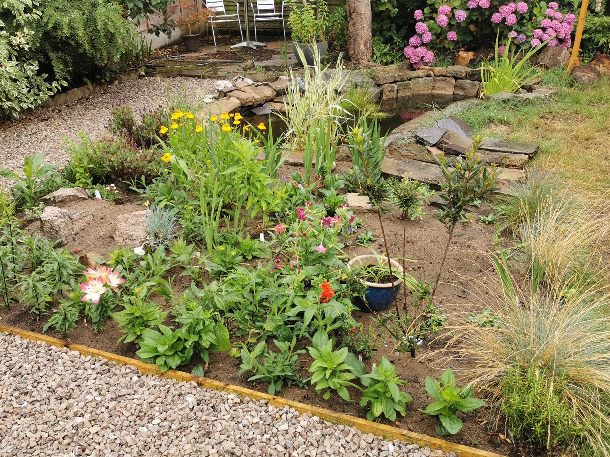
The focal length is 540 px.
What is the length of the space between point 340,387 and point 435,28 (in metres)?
6.65

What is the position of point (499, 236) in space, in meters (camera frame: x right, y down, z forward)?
(1.16, 0.04, 3.24)

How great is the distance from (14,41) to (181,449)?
4.42m

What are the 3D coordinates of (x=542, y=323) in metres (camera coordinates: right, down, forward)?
(0.94, 0.38, 2.16)

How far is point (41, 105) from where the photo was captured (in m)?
5.74

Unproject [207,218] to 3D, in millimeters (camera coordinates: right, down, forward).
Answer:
(-552, -60, 3078)

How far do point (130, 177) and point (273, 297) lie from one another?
1.89 metres

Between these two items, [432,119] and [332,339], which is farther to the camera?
[432,119]

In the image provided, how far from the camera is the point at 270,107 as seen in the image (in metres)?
6.25

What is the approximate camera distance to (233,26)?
34.1ft

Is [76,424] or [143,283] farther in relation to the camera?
[143,283]

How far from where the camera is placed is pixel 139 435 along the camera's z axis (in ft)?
6.45

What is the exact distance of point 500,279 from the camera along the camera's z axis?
8.50ft

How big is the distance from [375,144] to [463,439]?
2164 mm

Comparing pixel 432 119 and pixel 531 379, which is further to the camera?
pixel 432 119

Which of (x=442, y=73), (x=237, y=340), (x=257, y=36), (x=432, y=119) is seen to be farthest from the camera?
(x=257, y=36)

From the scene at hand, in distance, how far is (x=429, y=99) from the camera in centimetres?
674

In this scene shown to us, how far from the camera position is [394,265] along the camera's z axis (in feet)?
8.50

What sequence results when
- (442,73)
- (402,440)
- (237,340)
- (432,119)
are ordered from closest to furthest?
(402,440) < (237,340) < (432,119) < (442,73)

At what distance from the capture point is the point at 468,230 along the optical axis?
3.31 meters

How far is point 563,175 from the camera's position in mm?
3952

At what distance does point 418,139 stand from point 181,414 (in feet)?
11.1

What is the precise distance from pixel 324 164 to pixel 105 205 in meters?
1.47
